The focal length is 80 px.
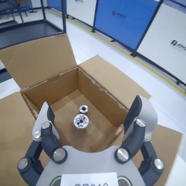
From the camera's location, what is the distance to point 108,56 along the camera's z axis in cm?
187.0

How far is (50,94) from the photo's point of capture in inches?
14.39

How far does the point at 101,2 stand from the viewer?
6.414 feet

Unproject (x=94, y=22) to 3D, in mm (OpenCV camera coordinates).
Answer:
(37, -2034, 2368)

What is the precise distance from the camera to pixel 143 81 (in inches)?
61.72

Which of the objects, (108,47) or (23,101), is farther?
(108,47)

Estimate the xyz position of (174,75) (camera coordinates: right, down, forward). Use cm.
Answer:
(174.3, -37.3, 170.0)

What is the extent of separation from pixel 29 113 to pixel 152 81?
1.926 m

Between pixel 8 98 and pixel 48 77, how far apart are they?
0.129 m

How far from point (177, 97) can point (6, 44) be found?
7.698 ft

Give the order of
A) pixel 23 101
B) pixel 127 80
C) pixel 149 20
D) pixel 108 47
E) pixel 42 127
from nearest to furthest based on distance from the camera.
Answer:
pixel 42 127 → pixel 23 101 → pixel 127 80 → pixel 149 20 → pixel 108 47

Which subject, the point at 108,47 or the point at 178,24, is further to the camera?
the point at 108,47

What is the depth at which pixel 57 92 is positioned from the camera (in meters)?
0.386

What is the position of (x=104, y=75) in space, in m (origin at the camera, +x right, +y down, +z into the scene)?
(0.044, -0.063, 0.337)

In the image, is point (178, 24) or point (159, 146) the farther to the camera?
point (178, 24)

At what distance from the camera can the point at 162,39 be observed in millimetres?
1543

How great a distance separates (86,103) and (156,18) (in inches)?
84.75

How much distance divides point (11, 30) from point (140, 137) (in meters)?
0.956

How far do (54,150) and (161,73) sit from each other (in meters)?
2.399

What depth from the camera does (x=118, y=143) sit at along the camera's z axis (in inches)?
8.54

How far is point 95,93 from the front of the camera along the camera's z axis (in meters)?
0.371

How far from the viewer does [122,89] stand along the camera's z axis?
0.309 meters

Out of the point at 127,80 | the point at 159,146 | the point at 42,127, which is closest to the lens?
the point at 42,127
